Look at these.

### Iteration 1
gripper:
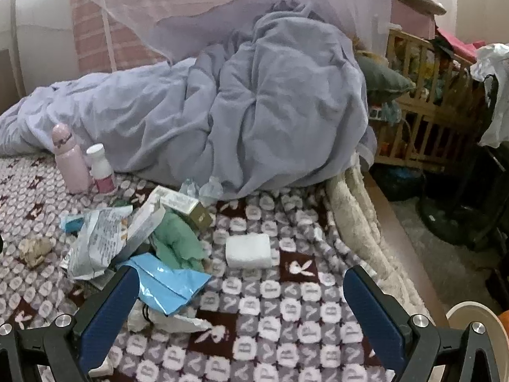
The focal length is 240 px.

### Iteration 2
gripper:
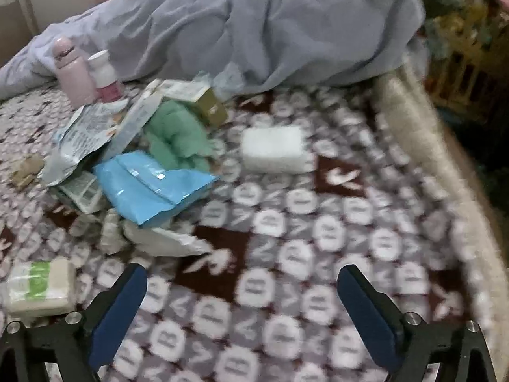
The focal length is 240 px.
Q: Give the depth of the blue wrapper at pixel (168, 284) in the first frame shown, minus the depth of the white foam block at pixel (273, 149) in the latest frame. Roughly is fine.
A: 4 cm.
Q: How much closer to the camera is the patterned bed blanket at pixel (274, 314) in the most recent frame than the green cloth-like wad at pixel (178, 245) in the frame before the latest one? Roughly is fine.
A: 17 cm.
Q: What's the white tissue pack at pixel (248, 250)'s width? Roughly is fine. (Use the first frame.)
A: About 6 cm.
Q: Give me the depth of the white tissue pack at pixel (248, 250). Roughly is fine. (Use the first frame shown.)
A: About 30 cm.
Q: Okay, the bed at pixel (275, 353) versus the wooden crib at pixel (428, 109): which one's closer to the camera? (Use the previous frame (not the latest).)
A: The bed.
